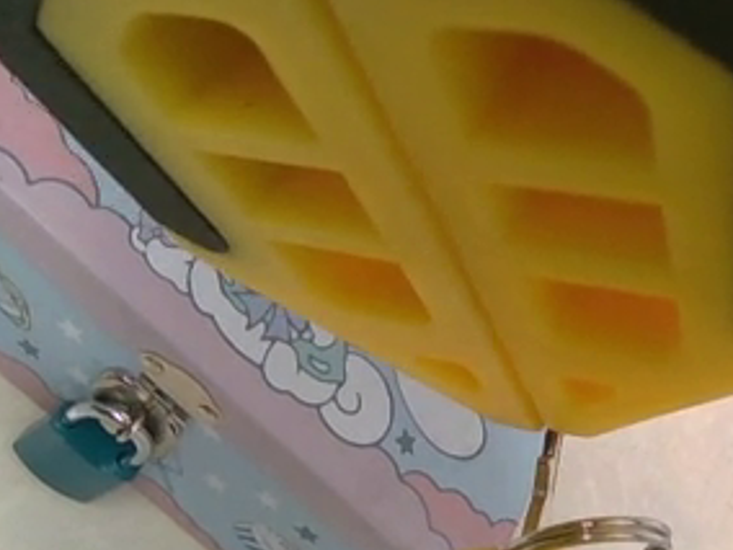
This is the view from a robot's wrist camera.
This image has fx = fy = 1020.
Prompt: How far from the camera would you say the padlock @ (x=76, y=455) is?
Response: 25 centimeters.

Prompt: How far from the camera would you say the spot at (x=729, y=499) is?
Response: 43 centimeters.

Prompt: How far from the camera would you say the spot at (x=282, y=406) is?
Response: 23 centimeters.

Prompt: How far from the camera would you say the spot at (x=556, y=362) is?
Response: 8 centimeters.

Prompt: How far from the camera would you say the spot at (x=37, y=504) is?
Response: 27 centimeters.

